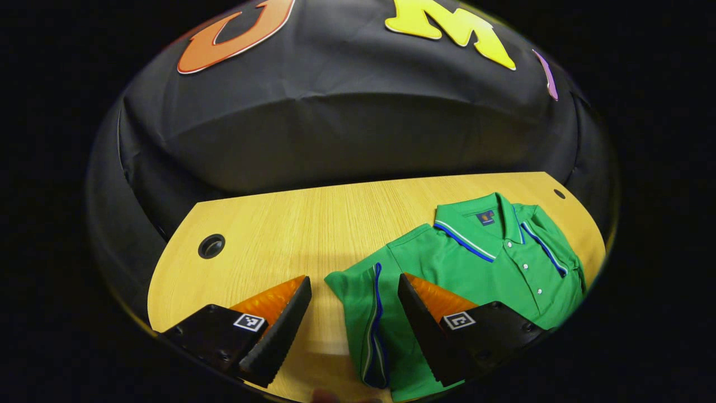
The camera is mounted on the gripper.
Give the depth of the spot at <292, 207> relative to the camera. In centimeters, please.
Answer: Roughly 26.7 cm from the viewpoint.
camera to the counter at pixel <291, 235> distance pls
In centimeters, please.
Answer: The camera is 22.0 cm from the counter at pixel <291, 235>.
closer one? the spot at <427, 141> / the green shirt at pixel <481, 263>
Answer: It looks like the green shirt at pixel <481, 263> is nearer.
